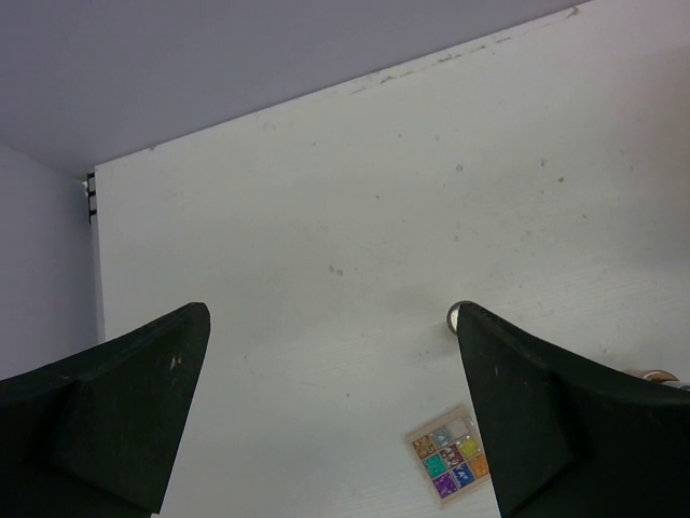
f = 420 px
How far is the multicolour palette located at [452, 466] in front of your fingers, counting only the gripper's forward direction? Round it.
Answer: 2 cm
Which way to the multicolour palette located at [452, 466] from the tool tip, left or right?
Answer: Right
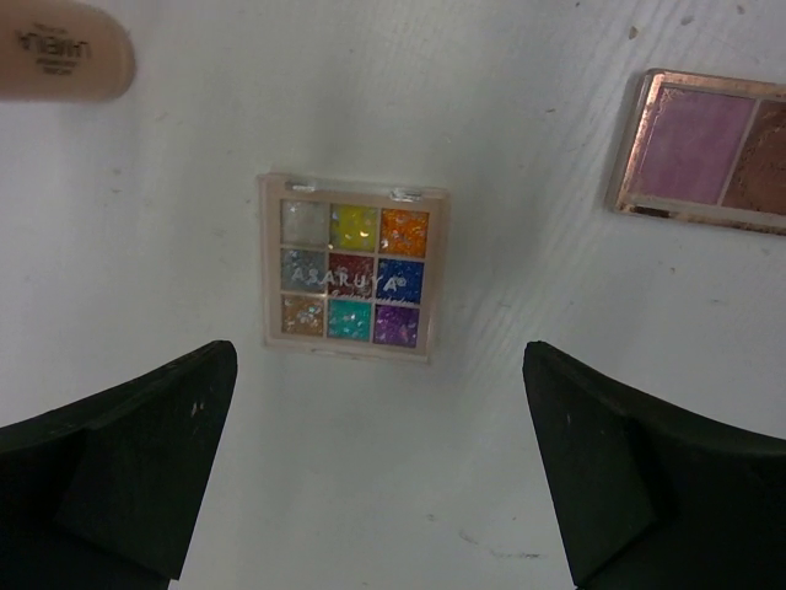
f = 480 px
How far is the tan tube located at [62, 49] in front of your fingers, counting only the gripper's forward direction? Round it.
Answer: 7 cm
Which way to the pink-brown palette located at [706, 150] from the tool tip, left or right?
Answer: Right
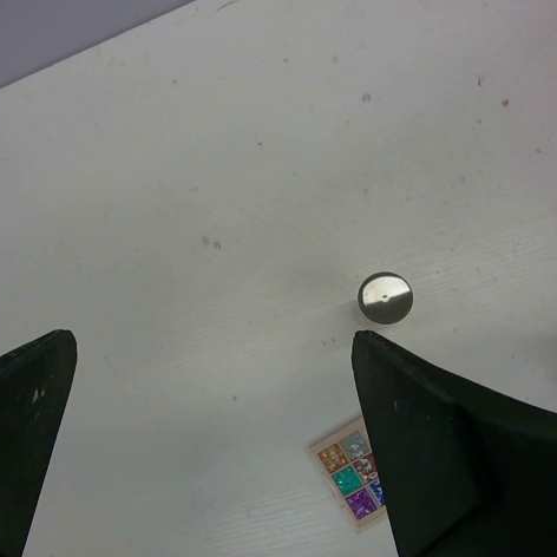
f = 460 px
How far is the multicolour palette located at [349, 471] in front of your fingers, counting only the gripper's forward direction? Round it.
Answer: 3 cm
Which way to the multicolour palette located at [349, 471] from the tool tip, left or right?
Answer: Right
